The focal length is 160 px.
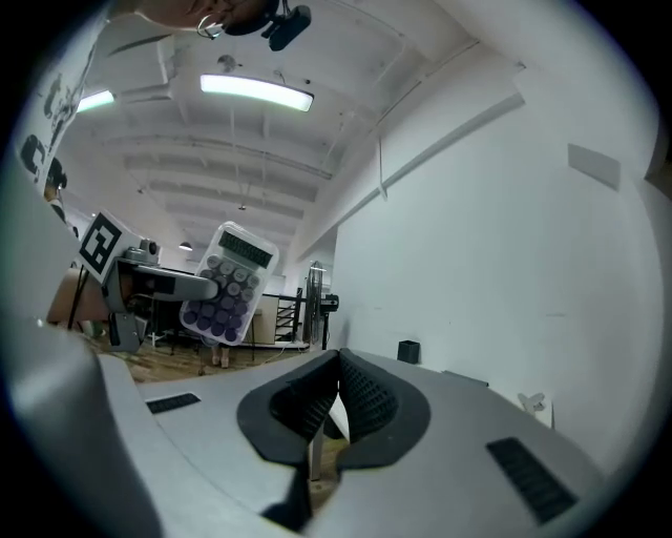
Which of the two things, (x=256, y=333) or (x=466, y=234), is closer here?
(x=466, y=234)

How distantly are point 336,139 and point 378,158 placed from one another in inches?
36.21

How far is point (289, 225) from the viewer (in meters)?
5.332

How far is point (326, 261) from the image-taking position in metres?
4.111

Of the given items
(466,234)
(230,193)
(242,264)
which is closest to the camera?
(242,264)

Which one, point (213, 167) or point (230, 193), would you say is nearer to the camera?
point (213, 167)

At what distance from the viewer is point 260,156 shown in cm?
243.3

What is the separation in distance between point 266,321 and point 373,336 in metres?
2.361

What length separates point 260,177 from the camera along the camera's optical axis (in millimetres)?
3322

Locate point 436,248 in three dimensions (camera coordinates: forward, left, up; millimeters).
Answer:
(869, -596, 121)

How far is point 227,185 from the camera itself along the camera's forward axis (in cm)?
347.9

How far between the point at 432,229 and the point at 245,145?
3.209 meters

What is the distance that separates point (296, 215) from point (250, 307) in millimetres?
4986

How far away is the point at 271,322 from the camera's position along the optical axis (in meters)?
2.899

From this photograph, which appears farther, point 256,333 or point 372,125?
point 256,333

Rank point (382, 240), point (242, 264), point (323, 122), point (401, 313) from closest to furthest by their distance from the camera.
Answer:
point (242, 264), point (401, 313), point (382, 240), point (323, 122)

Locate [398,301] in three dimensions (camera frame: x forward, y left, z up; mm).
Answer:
(1077, -431, -233)

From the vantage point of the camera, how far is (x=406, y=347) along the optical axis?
2.682 ft

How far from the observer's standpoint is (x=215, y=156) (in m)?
2.498

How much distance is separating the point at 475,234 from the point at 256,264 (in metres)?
0.953

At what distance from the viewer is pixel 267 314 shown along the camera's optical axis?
9.410 ft

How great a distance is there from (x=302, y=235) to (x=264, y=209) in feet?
4.765

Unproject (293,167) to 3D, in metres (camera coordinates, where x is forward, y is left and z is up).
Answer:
(2.754, 0.872, 1.981)
